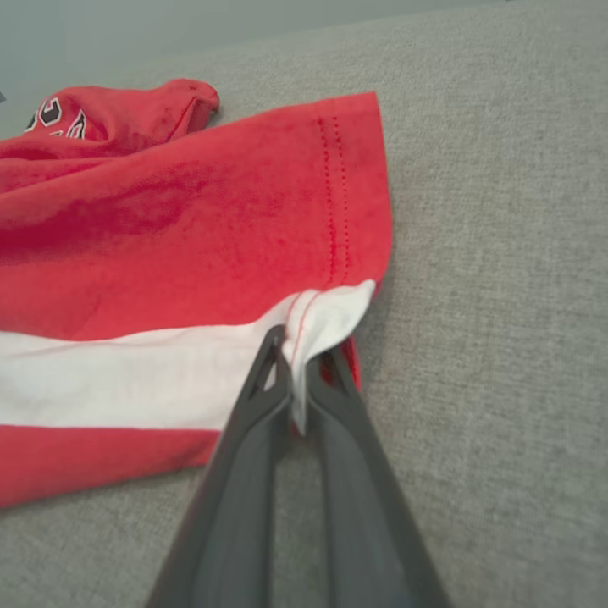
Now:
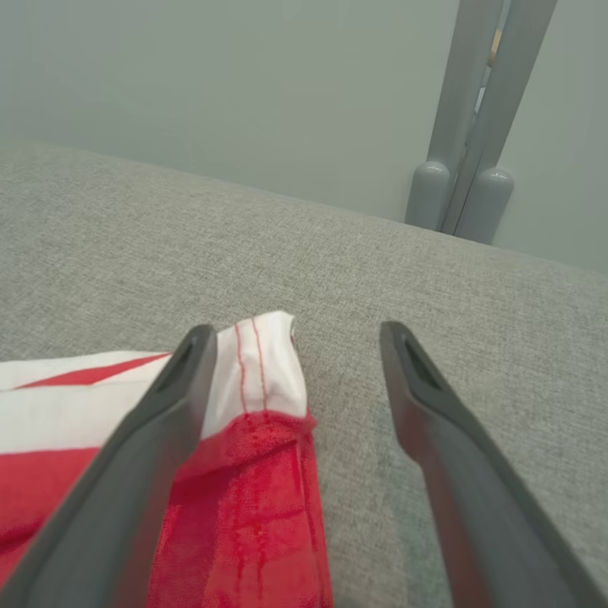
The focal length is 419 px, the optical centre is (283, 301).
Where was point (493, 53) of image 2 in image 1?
out of view
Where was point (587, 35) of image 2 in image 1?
out of view
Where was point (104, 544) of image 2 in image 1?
on the gripper
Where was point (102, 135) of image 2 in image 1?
hidden
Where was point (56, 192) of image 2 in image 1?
[241, 44]
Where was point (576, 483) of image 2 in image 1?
out of view
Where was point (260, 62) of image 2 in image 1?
out of view
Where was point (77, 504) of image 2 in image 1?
on the gripper
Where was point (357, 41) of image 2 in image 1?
out of view
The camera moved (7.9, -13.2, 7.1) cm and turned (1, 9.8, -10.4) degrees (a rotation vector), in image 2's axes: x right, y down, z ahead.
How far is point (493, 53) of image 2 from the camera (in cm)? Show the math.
Same point in image 1: out of view, so can't triangulate
Depth by eye ≈ 37.0 cm
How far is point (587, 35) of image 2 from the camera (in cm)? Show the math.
Same point in image 1: out of view, so can't triangulate
Depth by eye ≈ 33.3 cm
